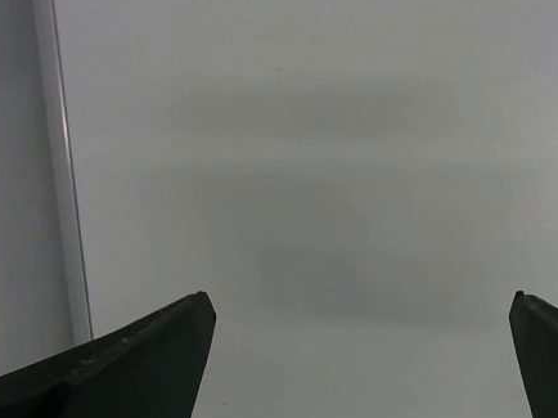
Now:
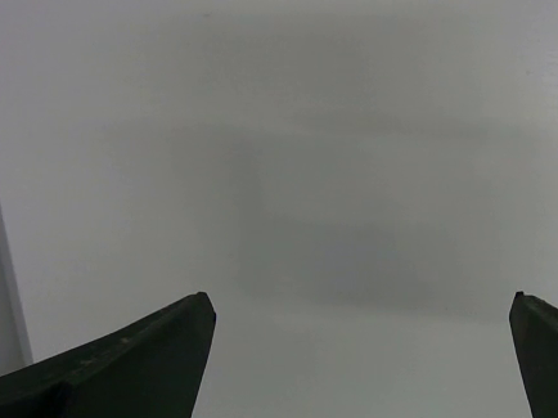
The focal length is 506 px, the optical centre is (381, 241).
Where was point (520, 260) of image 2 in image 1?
[555, 276]
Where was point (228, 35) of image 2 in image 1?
[294, 84]
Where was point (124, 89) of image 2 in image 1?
[199, 132]
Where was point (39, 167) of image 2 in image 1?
[116, 202]
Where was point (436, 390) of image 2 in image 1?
[480, 401]
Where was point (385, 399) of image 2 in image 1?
[431, 411]
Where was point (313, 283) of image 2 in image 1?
[365, 302]
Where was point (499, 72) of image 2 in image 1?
[533, 111]
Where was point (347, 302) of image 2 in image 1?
[397, 319]
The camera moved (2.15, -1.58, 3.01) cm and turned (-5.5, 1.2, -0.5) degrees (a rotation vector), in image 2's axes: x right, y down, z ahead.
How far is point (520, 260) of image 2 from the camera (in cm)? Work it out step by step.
Same point in image 1: (555, 276)
Lens distortion: small
Corrected for the turn = (555, 276) rotated by (5.5, -1.2, 0.5) degrees = (543, 229)
Disparity in y = 229 - 260 = -31 px
Pixels from centre = 229 - 241 = -12 px
Depth = (focal length × move down - pixels from centre × move ahead) / disparity = (506 × (-1.58) - (-12) × 3.01) / (-31) = (-799.48 - (-36.12)) / (-31) = -763.36 / (-31) = 24.6 cm
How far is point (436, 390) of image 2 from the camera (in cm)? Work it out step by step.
Same point in image 1: (480, 401)
Lens distortion: small
Corrected for the turn = (480, 401) rotated by (5.5, -1.2, 0.5) degrees = (466, 349)
Disparity in y = 349 - 390 = -41 px
Pixels from centre = 349 - 241 = 108 px
Depth = (focal length × move down - pixels from centre × move ahead) / disparity = (506 × (-1.58) - 108 × 3.01) / (-41) = (-799.48 - 325.08) / (-41) = -1124.56 / (-41) = 27.4 cm
